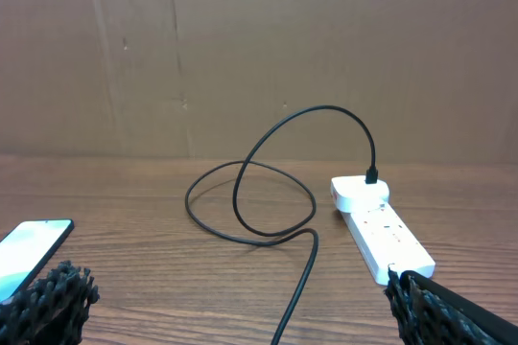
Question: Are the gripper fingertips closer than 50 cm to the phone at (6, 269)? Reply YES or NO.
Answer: YES.

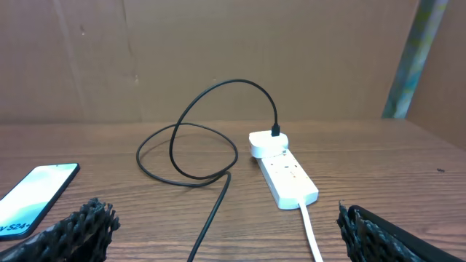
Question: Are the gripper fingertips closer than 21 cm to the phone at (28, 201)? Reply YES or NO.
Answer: NO.

